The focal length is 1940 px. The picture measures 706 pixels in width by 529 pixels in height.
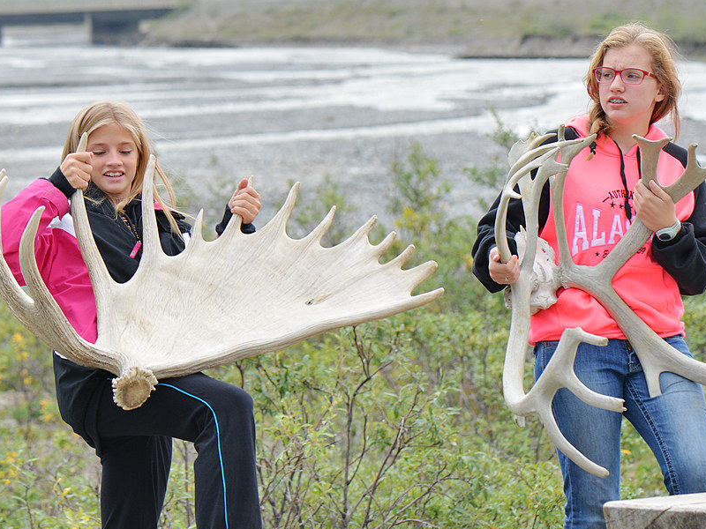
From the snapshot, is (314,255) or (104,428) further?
(314,255)

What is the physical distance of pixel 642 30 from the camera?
21.6ft

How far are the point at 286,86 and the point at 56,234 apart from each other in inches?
2230

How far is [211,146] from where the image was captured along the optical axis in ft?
124

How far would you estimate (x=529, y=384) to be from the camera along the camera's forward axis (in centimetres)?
1147

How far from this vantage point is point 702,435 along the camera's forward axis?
5840 mm

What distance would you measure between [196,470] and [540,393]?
106 cm

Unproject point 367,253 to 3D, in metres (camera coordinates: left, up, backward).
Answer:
(-0.06, 0.04, -7.31)

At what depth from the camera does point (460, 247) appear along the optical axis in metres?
16.5

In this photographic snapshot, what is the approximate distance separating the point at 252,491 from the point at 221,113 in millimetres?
43018

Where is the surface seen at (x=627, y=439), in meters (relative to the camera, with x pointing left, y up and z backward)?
(-1.53, -0.98, -10.76)

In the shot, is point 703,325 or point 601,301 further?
point 703,325

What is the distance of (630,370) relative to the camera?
6182 mm

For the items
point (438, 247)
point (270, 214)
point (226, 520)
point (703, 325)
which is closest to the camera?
point (226, 520)

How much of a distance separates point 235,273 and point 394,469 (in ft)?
9.93

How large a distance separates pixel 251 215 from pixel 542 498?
2146 millimetres

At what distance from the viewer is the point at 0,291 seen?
568 centimetres

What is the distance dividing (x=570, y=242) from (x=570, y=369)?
33.0 inches

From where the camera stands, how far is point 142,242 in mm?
6885

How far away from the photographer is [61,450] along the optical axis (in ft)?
37.7

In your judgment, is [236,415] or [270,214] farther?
[270,214]

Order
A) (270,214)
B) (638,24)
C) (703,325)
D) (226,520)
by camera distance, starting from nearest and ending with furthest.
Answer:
1. (226,520)
2. (638,24)
3. (703,325)
4. (270,214)

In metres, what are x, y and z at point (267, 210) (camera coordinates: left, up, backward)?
(1.15, 0.73, -26.19)
